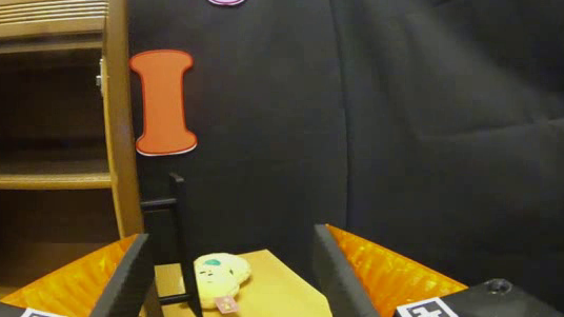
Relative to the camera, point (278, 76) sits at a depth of 1018mm.
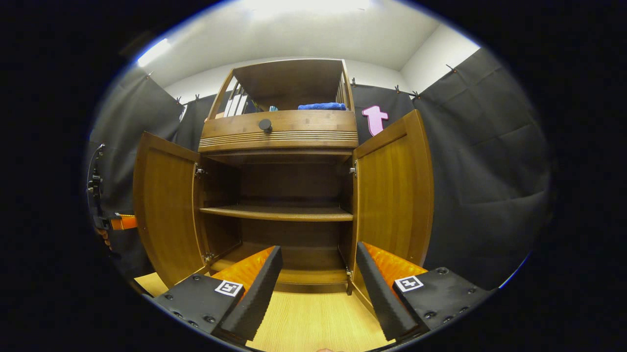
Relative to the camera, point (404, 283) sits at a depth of 60mm.
